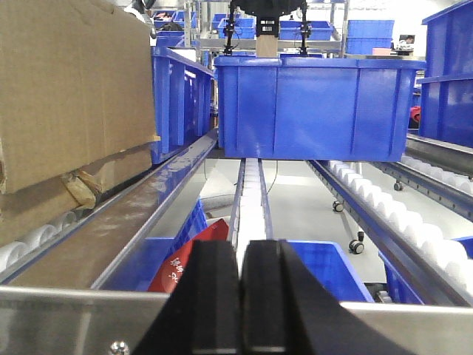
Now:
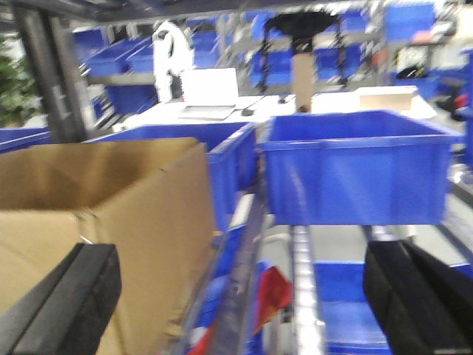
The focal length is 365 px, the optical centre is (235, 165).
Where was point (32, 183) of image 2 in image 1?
out of view
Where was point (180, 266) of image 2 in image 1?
[98, 133]
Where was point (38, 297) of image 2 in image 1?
on the gripper
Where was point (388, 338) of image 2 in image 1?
on the gripper
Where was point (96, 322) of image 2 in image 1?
on the gripper
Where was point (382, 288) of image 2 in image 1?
on the gripper
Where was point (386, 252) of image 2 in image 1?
on the gripper
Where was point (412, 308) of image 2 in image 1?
on the gripper
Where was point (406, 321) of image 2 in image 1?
on the gripper
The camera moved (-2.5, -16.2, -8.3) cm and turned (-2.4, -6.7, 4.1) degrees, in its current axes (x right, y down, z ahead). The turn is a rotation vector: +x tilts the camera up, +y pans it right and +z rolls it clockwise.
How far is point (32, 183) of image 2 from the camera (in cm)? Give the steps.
In image 1: out of view, so can't triangulate
Depth ≈ 62.6 cm
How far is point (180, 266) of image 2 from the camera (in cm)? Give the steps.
In image 1: (98, 133)
Lens distortion: small
Corrected for the turn = (98, 133) rotated by (2.4, 6.7, -4.1) degrees = (142, 127)
Parallax in y = 127 - 266 = -139 px
Pixels from centre = 127 - 165 = -38 px
Depth = (focal length · move down - pixels from centre · move ahead) / parallax = (365 · (-16.2) - (-38) · (-8.3)) / (-139) = (-5913 - 315.4) / (-139) = -6228.4 / (-139) = 44.8 cm
